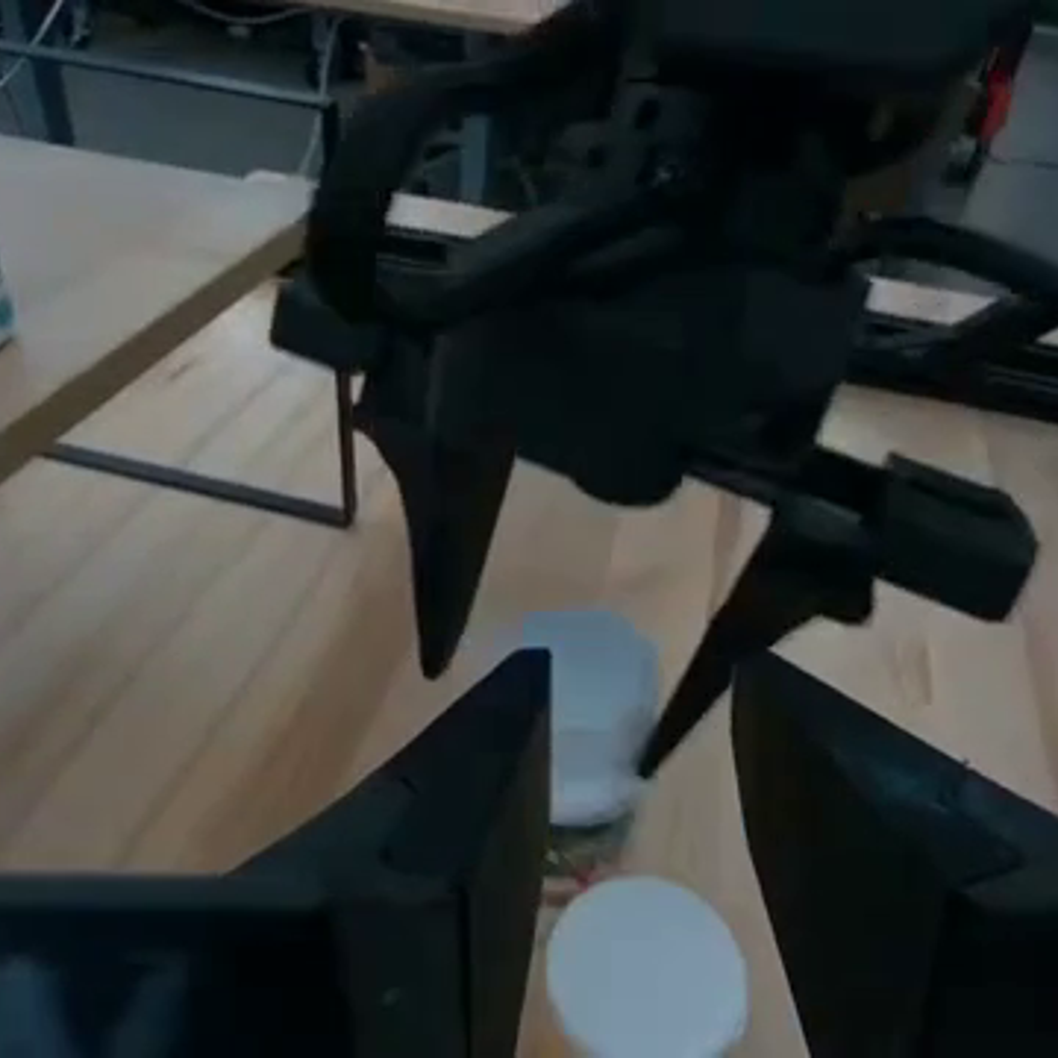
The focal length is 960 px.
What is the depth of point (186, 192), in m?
0.33
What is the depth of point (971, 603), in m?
0.19
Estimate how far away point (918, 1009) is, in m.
0.07
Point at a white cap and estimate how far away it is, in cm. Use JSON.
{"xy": [645, 968], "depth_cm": 20.8}
